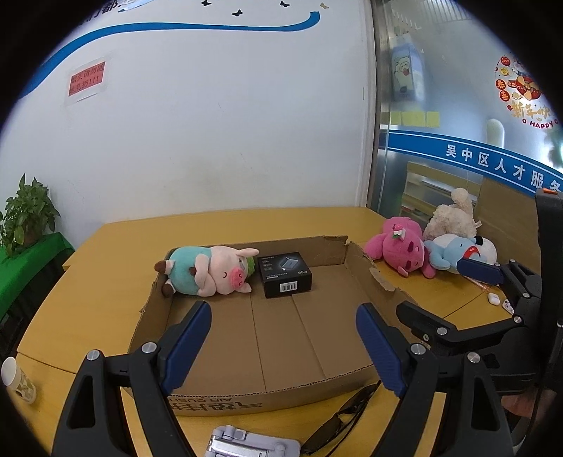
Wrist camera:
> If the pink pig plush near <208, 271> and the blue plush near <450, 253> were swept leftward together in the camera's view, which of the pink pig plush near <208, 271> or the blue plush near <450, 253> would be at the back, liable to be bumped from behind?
The blue plush
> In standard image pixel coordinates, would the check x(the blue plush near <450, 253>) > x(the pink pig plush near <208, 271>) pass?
Yes
